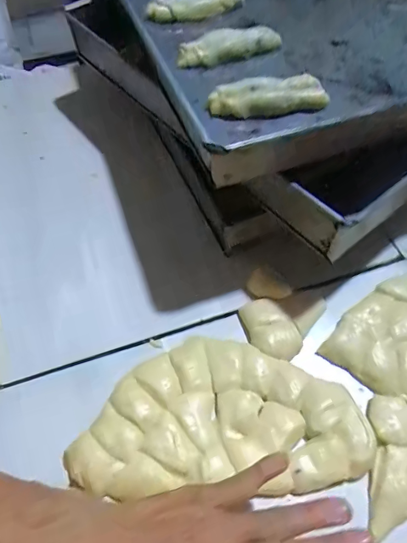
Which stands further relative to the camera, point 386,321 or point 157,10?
point 157,10

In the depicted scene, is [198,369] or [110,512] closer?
[110,512]

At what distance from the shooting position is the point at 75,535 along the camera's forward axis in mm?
223

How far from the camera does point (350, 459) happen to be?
0.31 meters

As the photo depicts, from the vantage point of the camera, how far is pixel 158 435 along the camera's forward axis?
0.32 m

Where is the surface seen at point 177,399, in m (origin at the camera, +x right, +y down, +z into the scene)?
(-0.022, 0.110, 0.341)

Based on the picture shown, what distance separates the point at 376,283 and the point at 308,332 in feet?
0.31

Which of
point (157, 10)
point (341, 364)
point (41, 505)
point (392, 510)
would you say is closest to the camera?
point (41, 505)

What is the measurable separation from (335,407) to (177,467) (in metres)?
0.14

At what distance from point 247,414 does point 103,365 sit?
0.472 feet

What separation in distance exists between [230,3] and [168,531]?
1.780ft

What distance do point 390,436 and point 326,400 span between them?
56mm

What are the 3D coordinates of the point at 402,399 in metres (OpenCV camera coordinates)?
(0.171, 0.109, 0.340)

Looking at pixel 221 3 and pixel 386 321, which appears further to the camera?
pixel 221 3

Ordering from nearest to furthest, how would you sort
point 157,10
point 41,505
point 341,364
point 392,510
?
point 41,505, point 392,510, point 341,364, point 157,10

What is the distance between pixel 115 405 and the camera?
33.8 cm

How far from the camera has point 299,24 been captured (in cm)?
57.6

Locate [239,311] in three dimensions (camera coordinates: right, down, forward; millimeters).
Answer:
(36, 40, 396)

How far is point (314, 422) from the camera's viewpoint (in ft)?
1.08

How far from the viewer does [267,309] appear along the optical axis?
0.39 meters

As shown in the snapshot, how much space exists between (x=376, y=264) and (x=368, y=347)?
0.11 meters

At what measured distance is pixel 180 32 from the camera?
48.8 cm

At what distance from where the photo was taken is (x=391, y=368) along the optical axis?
1.164 ft
